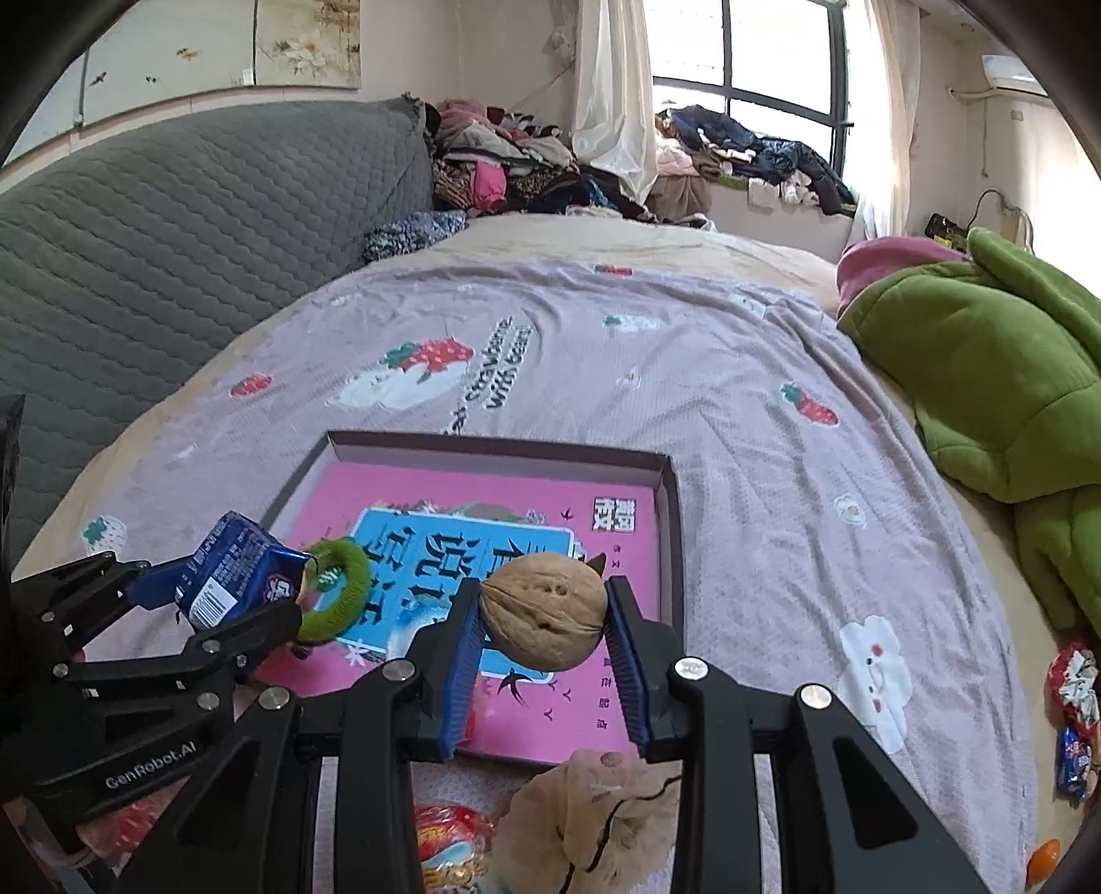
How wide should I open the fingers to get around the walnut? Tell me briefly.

3.1 cm or so.

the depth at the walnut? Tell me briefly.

I'd estimate 9.9 cm.

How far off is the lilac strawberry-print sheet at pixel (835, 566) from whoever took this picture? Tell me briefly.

Roughly 25.9 cm.

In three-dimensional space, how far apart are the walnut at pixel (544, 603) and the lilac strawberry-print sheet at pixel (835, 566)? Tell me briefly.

Estimated: 27.1 cm.

